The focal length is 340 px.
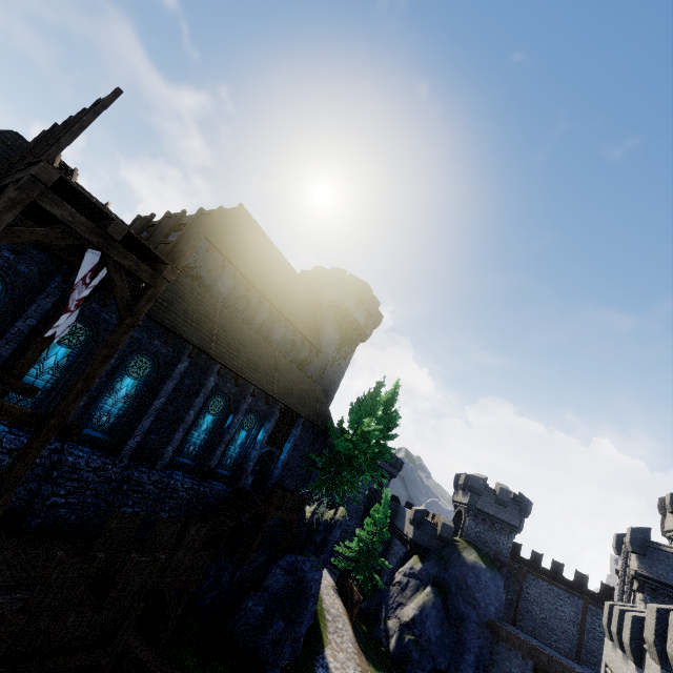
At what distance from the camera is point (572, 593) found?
108 feet

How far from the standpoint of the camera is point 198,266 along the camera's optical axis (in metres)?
20.0

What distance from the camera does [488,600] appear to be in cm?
3052

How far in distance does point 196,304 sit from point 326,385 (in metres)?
17.4

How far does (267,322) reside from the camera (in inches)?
990

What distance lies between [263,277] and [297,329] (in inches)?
199

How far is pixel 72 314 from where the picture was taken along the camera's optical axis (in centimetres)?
907

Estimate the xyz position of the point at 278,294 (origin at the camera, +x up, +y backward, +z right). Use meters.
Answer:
(3.20, -25.92, -4.50)

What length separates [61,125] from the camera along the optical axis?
8.55 metres

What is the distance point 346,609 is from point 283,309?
27.4 m

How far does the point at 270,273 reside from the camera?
25953 mm

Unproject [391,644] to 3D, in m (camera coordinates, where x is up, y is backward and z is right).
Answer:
(-26.48, -28.97, 4.75)

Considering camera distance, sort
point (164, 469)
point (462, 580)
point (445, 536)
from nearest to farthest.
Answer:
point (164, 469) → point (462, 580) → point (445, 536)

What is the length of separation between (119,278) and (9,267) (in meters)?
7.02

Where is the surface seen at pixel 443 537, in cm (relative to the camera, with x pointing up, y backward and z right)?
(-2113, -3531, 1120)

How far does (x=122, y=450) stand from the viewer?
588 inches

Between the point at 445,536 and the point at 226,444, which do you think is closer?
the point at 226,444

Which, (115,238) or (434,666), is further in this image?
(434,666)

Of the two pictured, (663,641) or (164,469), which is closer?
(663,641)

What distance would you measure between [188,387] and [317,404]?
12148 mm

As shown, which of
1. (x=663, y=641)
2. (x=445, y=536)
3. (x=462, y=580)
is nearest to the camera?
(x=663, y=641)

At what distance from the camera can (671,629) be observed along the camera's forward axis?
10945 millimetres

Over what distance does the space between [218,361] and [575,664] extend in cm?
3855
